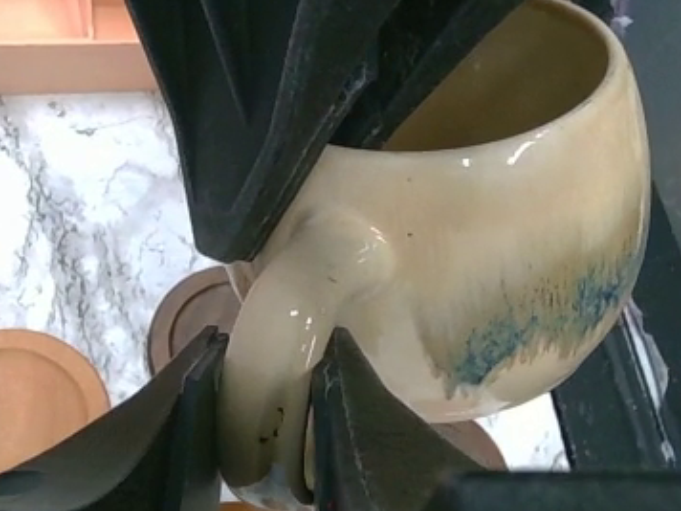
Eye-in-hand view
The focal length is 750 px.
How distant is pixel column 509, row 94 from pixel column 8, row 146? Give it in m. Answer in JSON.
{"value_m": 0.289}

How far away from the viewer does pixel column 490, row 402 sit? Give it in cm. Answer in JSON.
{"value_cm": 15.9}

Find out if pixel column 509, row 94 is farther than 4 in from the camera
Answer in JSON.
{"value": true}

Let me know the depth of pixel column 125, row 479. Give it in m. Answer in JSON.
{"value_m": 0.073}

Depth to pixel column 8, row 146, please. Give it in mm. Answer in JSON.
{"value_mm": 383}

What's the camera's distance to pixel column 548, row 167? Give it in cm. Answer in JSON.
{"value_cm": 13.6}

